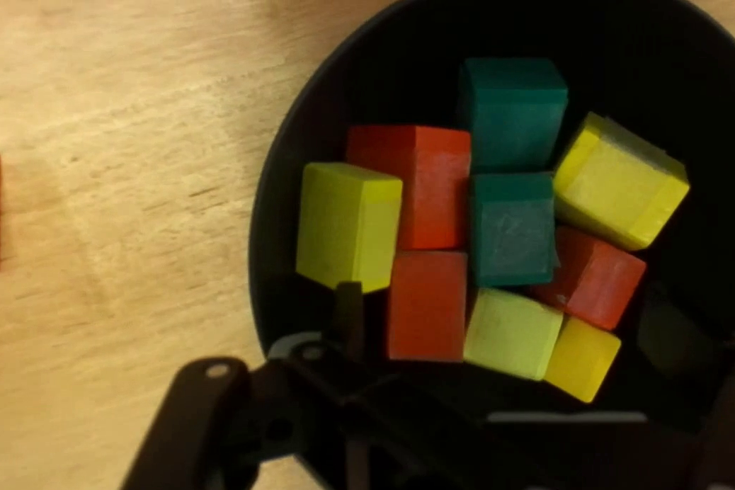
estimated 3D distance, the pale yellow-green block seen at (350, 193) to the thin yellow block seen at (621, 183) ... 9.1 cm
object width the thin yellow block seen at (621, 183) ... 4.0 cm
